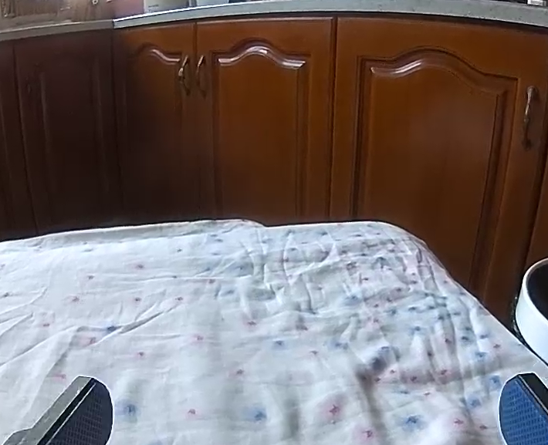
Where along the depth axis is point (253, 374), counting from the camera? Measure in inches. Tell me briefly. Depth: 12.1 inches.
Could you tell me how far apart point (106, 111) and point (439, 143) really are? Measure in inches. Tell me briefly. 44.4 inches
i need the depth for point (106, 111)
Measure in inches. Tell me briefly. Depth: 59.7 inches.
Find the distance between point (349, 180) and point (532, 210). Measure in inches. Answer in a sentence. They're about 15.5 inches apart.
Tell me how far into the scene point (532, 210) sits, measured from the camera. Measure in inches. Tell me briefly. Estimated at 29.6 inches.
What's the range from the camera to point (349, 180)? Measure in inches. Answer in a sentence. It's roughly 39.6 inches from the lens.
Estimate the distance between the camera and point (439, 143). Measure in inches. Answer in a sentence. That's 33.2 inches.
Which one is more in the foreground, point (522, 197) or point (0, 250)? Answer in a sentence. Point (0, 250) is closer.
